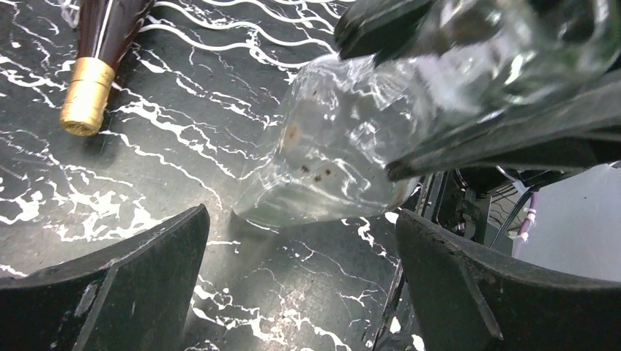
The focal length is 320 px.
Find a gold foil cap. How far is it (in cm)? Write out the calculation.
Pixel: (94, 73)
Endpoints: (76, 135), (97, 59)
Size in pixels = sqrt((97 - 76)**2 + (135 - 59)**2) = 79 px
Real size ~ 6.8 cm
Depth = focal length * real size / size in pixels = 320 * 6.8 / 79 = 27.5 cm
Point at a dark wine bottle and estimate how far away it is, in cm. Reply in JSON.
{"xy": [110, 17], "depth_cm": 28.9}
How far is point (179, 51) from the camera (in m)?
0.362
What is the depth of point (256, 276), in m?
0.287
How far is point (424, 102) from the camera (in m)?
0.085
